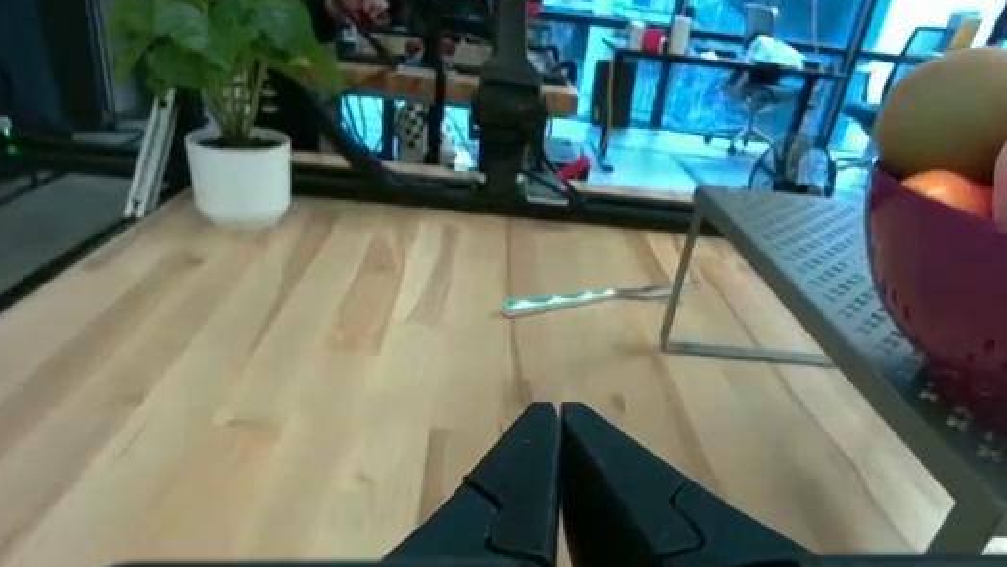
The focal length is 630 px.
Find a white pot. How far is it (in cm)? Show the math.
Location: (239, 175)
Endpoints: (238, 148), (238, 227)
Apparent size = 227 - 148 = 79 px
Real size ~ 7.8 cm
Depth = focal length * real size / apparent size = 630 * 7.8 / 79 = 62.2 cm
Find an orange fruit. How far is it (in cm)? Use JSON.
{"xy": [948, 187], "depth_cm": 19.6}
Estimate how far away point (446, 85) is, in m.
1.633
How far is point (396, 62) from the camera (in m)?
1.694
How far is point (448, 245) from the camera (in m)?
0.656
